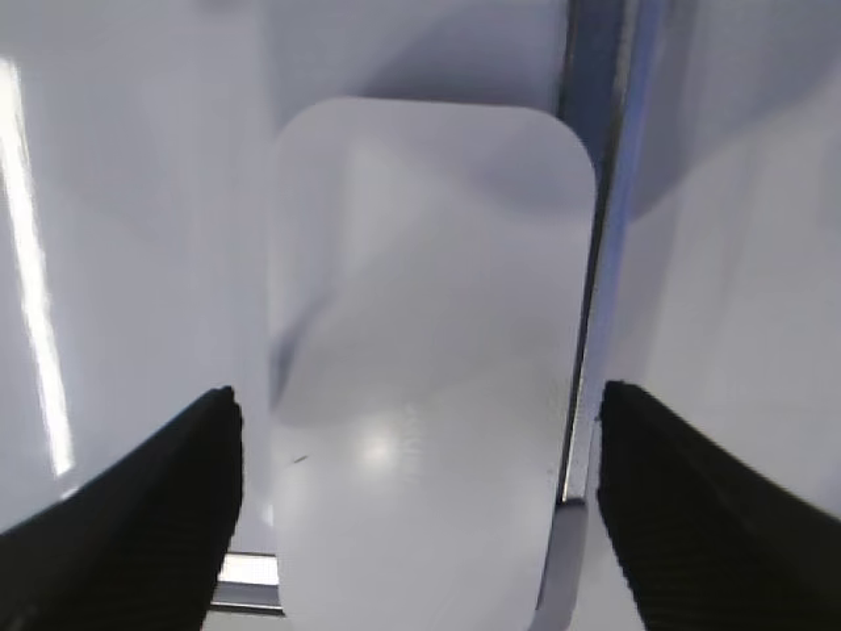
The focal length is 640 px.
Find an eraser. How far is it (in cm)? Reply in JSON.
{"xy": [427, 355], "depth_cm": 12.9}
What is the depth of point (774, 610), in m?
0.07
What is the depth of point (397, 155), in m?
0.12
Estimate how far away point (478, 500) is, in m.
0.14
